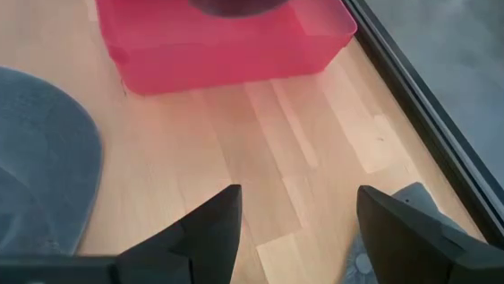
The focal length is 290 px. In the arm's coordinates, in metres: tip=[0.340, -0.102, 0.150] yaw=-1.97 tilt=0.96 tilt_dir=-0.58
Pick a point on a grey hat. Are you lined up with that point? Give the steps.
Grey hat: pixel (44, 142)
Where the gripper would land if lowered vertically: (239, 278)
Gap right in the picture: about -0.154 m
Gap up in the picture: about 0.077 m
Picture right, in the arm's axes = (cos(yaw), sin(yaw)) = (cos(-1.97), sin(-1.97)) = (-0.389, -0.921)
Picture up, in the arm's axes = (-sin(yaw), cos(yaw)) = (0.921, -0.389)
Move = gap right * picture right + gap up * picture up = -0.154 * (-0.389, -0.921) + 0.077 * (0.921, -0.389) = (0.131, 0.112) m
Target = tip + move = (0.340, -0.102) + (0.131, 0.112) = (0.471, 0.010) m
Length of the move = sqrt(0.131^2 + 0.112^2) = 0.172 m
Lined up (within 0.02 m)? 0.172 >= 0.02, so no
